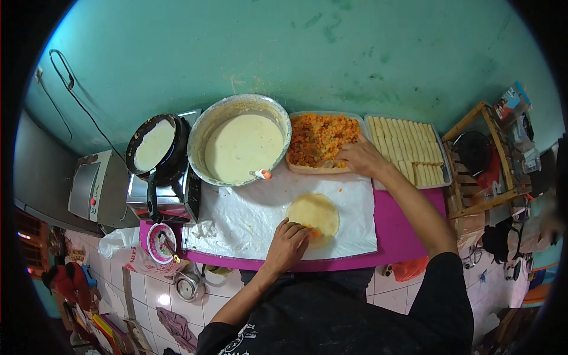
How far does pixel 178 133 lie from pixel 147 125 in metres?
0.176

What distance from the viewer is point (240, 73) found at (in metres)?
0.457

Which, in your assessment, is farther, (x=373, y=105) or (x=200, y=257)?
(x=373, y=105)

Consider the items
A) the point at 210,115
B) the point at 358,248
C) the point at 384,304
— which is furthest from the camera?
the point at 384,304

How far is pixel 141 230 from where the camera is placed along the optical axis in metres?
0.507

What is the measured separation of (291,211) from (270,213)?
0.207 ft

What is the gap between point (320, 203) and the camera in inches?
21.57

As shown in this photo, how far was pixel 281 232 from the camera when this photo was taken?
433mm

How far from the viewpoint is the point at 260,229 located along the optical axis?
0.521 meters

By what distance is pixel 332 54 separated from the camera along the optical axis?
38.7 centimetres

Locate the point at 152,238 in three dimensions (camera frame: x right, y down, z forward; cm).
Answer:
(-49.4, 20.8, 47.5)

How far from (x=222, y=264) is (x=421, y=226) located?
546mm

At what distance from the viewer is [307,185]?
1.854 feet

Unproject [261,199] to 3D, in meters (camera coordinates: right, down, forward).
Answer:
(-0.095, 0.062, 0.553)

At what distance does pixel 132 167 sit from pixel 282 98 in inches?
21.43

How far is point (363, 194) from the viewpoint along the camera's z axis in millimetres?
553

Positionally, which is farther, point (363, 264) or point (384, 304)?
point (384, 304)

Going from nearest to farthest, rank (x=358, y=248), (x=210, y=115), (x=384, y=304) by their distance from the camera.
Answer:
(x=358, y=248)
(x=210, y=115)
(x=384, y=304)

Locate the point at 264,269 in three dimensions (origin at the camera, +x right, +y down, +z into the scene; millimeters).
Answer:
(-66, 217, 398)

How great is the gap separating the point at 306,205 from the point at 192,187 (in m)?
0.353

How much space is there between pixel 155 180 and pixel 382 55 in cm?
67.7

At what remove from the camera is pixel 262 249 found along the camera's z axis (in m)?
0.500

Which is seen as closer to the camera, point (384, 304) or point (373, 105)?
point (373, 105)
